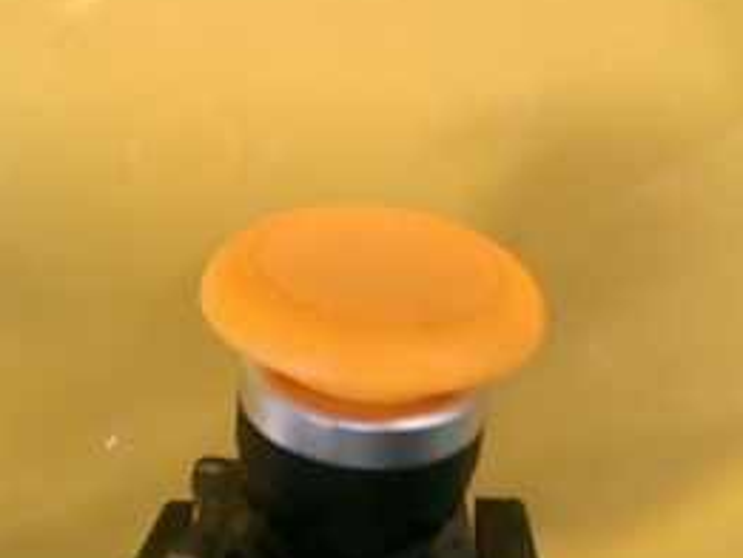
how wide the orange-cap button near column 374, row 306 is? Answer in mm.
39mm.

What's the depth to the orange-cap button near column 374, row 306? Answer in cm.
12.4cm.

